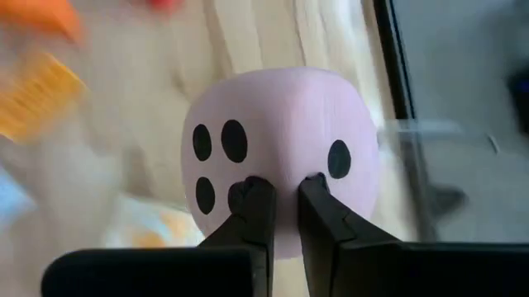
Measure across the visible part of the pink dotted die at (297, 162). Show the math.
Actual size ~ 11.0 cm
Endpoints: (182, 171), (378, 156)
Size in pixels = sqrt((378 - 182)**2 + (171 - 156)**2) = 197 px
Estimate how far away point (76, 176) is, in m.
0.225
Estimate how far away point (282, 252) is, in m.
0.102
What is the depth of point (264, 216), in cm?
7.2
